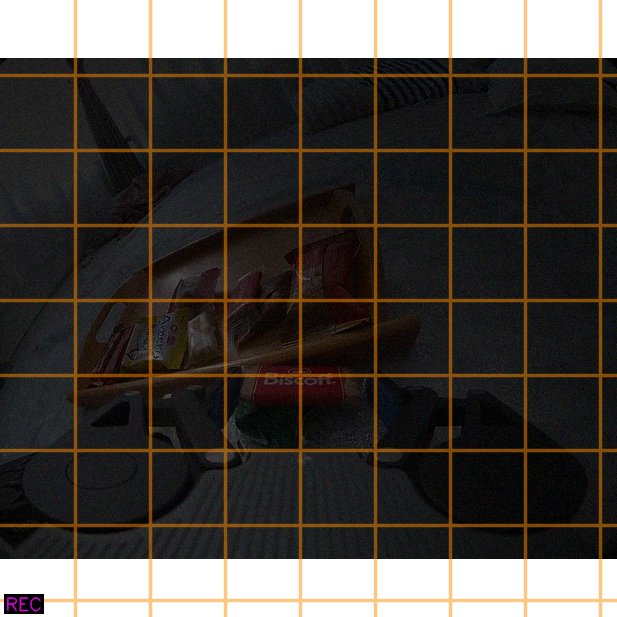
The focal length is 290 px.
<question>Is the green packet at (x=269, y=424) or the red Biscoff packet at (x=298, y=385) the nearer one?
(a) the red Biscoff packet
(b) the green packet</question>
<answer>a</answer>
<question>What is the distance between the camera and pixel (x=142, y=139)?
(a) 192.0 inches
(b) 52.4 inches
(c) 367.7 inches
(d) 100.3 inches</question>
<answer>b</answer>
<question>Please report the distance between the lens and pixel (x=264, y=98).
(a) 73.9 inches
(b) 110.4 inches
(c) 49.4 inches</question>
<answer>c</answer>
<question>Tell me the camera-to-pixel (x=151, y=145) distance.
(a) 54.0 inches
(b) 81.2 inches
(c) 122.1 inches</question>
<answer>a</answer>
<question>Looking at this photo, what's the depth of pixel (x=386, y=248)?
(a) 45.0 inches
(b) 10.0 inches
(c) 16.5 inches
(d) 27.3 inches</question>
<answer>b</answer>
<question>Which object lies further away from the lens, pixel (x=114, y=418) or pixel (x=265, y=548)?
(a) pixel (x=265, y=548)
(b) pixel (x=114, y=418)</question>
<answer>b</answer>
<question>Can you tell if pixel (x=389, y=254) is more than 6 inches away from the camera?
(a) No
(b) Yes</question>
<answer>b</answer>
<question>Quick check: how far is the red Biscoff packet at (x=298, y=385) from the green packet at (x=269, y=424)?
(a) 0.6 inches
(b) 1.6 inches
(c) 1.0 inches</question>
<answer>b</answer>
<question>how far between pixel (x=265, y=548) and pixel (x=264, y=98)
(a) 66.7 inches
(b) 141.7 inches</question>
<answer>a</answer>
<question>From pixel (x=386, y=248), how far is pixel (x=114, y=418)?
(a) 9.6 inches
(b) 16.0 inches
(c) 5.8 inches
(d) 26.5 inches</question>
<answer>a</answer>
